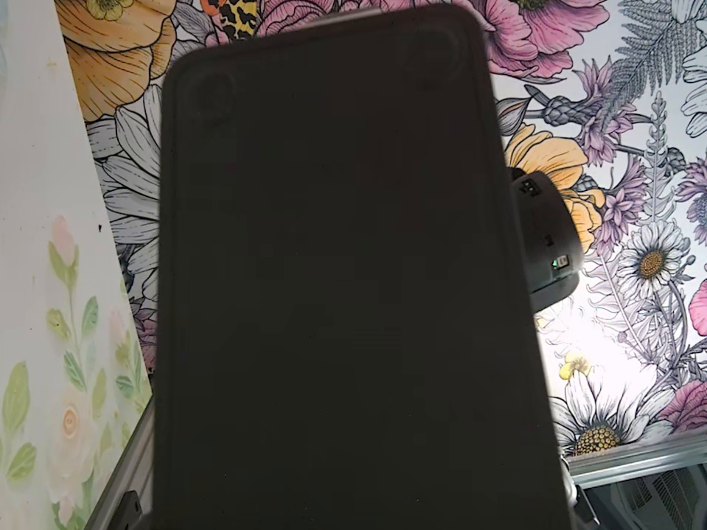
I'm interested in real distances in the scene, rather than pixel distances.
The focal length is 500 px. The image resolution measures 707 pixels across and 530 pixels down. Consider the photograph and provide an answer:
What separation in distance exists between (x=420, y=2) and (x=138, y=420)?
2.008ft

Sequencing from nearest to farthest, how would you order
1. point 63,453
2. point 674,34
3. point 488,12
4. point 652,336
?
point 63,453, point 488,12, point 674,34, point 652,336

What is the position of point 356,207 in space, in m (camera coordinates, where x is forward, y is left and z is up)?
(0.087, -0.001, 0.010)

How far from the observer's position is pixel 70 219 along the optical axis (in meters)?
0.507

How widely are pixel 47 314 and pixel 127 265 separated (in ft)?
0.820

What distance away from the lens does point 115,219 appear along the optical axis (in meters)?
0.663

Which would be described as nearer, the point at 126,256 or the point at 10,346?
the point at 10,346

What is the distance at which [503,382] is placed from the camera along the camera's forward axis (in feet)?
0.265

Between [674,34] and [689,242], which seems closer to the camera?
[674,34]

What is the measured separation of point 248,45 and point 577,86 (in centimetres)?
73.3

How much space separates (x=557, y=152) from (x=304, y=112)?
2.379 feet

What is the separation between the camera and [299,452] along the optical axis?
0.082 meters

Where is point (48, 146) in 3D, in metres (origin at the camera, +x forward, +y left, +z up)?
(0.482, 0.292, 0.107)

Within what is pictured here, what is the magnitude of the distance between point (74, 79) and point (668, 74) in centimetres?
81.7

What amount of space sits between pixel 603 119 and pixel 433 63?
75.0cm

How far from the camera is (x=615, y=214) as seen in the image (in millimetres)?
775

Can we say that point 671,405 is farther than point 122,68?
Yes

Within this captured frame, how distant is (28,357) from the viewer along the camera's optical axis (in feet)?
1.323

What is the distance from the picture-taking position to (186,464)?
84mm

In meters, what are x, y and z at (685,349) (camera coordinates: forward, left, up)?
(0.868, -0.589, -0.139)

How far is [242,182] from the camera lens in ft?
0.297

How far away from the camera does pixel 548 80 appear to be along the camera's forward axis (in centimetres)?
70.0

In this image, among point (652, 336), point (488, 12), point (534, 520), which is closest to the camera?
point (534, 520)
